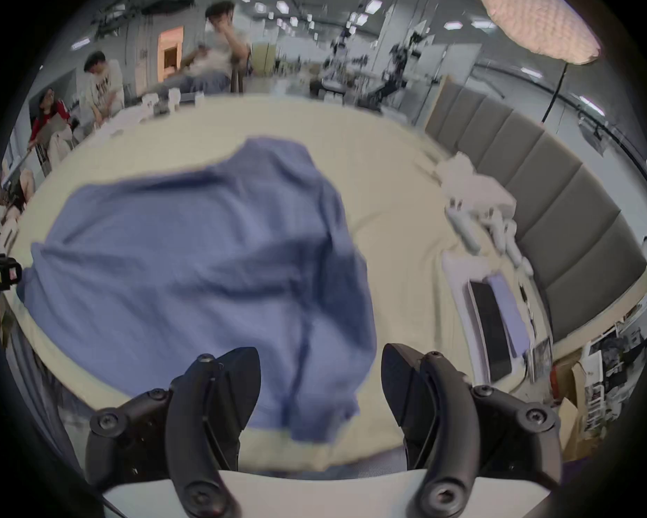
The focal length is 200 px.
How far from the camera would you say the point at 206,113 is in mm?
482

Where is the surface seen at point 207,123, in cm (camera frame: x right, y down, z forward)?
(-33.4, -39.0, 41.8)

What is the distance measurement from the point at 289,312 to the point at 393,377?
0.120 meters

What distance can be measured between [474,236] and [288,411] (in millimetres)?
417

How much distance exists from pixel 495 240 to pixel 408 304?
0.360m

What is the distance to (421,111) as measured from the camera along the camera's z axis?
2385mm

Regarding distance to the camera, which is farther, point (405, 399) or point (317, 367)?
point (317, 367)

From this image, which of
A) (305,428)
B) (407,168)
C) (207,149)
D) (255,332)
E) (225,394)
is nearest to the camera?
(225,394)

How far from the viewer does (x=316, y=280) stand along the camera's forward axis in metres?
0.203

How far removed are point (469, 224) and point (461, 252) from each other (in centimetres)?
7.6

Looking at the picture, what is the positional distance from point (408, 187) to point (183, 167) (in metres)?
0.461

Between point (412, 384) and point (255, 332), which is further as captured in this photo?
point (255, 332)

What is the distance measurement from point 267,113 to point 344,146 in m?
0.320

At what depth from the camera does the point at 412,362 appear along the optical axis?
0.081m

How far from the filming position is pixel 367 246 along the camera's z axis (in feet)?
0.862

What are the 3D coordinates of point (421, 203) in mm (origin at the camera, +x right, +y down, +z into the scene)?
(202, -116, 368)

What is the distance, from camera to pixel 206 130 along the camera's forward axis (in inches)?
15.20

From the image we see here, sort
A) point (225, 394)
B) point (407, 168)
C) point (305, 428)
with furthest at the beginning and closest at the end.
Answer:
1. point (407, 168)
2. point (305, 428)
3. point (225, 394)

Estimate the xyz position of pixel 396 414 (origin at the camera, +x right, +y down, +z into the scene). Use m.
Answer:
(0.038, 0.082, 0.078)

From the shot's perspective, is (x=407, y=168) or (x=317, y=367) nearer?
(x=317, y=367)

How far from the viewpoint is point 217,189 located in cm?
25.3

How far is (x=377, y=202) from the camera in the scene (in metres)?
0.328

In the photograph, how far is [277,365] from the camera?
0.154m
